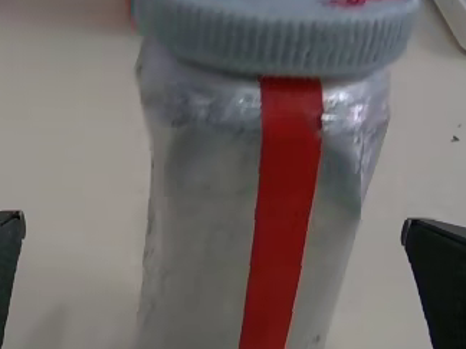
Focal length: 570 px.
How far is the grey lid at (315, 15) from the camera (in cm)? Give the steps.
True size: about 4.3 cm
Opposite edges: (135, 5), (415, 21)
Apparent size = sqrt((415 - 135)^2 + (21 - 5)^2) = 280 px
Depth = focal length * true size / apparent size = 570 * 4.3 / 280 = 8.8 cm
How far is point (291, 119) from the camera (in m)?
0.084
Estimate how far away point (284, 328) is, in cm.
11.0
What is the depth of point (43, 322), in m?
0.161
